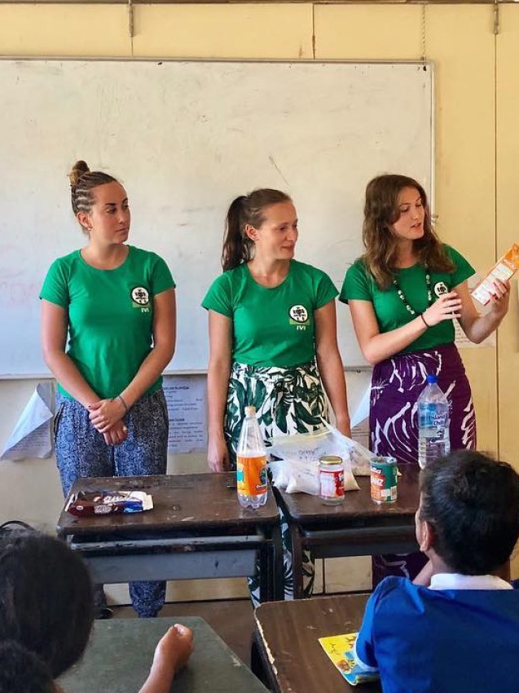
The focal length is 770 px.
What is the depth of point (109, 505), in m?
1.983
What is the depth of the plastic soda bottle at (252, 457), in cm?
197.0
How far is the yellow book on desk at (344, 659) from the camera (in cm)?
135.0
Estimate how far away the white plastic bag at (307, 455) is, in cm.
221.1
